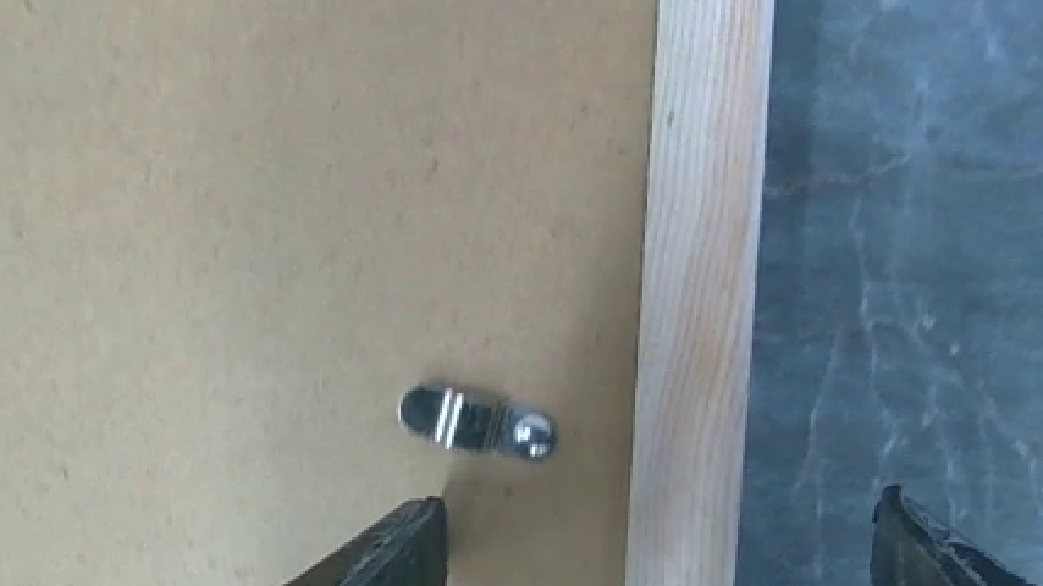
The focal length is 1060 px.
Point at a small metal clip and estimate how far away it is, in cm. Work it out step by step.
Position in the image: (477, 423)
Opposite edges: (402, 407), (554, 441)
Apparent size = √((554 - 402)² + (441 - 407)²) = 156 px
Actual size ≈ 2.4 cm
Depth = focal length · actual size / apparent size = 1060 · 2.4 / 156 = 16.3 cm
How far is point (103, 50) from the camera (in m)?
0.158
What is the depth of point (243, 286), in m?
0.162
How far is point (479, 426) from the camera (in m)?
0.161
